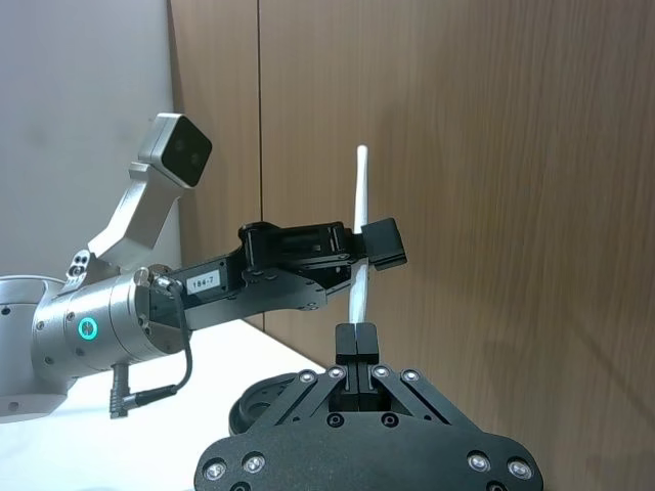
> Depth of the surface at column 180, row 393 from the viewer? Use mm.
523 millimeters
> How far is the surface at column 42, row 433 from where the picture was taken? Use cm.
44.8 centimeters
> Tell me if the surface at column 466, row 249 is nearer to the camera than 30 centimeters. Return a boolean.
false
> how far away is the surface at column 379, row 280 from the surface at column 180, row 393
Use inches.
11.7 inches
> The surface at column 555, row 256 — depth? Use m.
0.335 meters
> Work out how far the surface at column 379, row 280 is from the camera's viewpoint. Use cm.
49.2 centimeters
